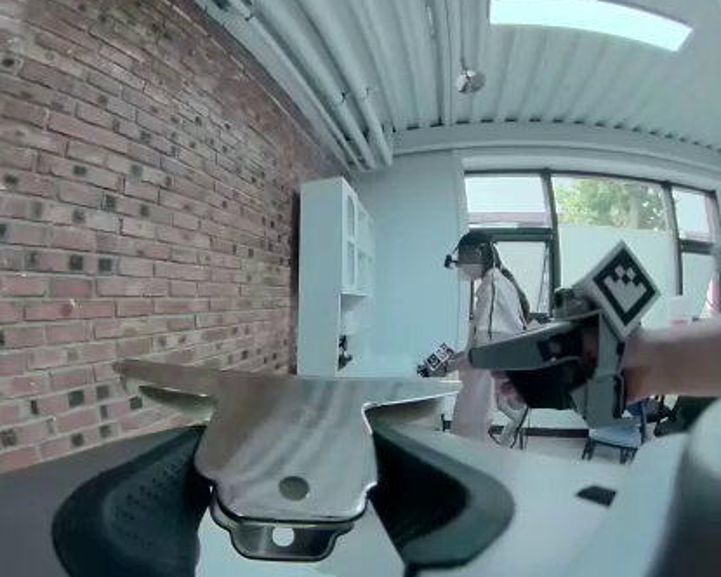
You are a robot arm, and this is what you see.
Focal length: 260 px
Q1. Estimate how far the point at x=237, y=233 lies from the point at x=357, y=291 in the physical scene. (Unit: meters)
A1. 0.899 meters

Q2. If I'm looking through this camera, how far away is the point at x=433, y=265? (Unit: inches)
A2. 99.6 inches

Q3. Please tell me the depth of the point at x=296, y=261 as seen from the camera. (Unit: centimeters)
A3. 153.3 centimeters

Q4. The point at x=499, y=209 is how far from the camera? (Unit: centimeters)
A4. 276.8 centimeters

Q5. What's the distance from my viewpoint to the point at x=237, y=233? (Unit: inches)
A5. 39.5 inches

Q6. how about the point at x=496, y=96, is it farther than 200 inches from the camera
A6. No

